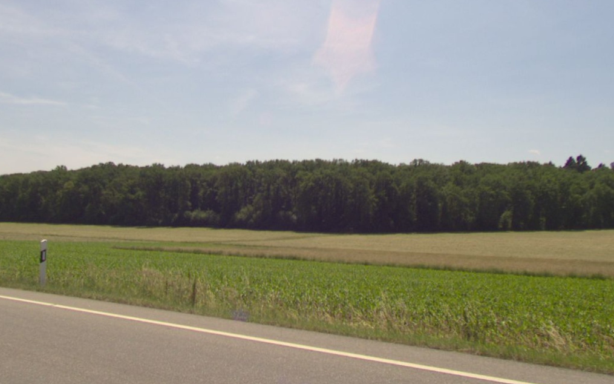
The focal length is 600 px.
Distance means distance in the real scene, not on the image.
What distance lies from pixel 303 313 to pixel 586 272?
47.2 metres

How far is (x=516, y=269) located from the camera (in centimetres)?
5827

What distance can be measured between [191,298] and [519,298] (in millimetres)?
17882

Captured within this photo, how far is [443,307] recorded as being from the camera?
19375mm

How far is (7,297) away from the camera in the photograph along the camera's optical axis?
1106 centimetres

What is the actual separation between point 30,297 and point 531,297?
21.9 metres

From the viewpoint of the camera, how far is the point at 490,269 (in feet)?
196

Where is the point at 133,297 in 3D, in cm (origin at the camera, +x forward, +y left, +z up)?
(1270, 375, -219)

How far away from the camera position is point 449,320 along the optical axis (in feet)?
50.6

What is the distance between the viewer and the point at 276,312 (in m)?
18.3

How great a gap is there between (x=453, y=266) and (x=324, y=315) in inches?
1857

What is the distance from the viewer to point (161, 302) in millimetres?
12003

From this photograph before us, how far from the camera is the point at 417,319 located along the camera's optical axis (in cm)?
1798

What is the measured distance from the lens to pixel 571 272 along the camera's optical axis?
55.8m

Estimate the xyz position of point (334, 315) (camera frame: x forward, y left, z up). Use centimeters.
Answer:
(1731, -75, -340)

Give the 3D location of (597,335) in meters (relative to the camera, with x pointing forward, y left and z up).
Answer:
(13.60, -6.21, -2.99)
